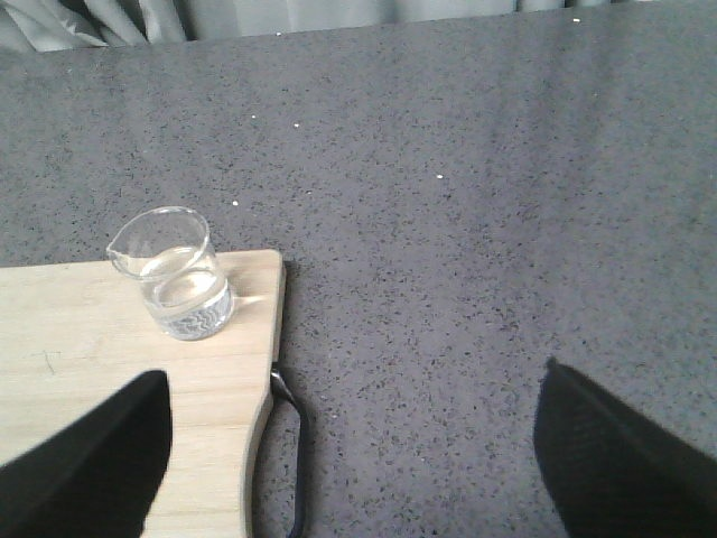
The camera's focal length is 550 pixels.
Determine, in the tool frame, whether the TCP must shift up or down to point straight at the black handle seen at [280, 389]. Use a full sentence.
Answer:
To aim directly at the black handle seen at [280, 389], the end effector must shift, in its own frame, down.
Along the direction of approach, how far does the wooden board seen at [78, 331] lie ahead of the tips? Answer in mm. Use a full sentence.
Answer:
For the fingertips to be even with the wooden board seen at [78, 331], the arm must advance 186 mm.
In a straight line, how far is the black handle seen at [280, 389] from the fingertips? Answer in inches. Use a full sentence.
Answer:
The straight-line distance between the gripper tips and the black handle seen at [280, 389] is 7.1 in.
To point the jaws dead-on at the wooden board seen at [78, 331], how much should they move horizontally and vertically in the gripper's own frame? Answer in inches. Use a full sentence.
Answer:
In the gripper's own frame, pointing the fingers straight at the wooden board seen at [78, 331] calls for a shift of 6.3 in to the left and 3.2 in down.
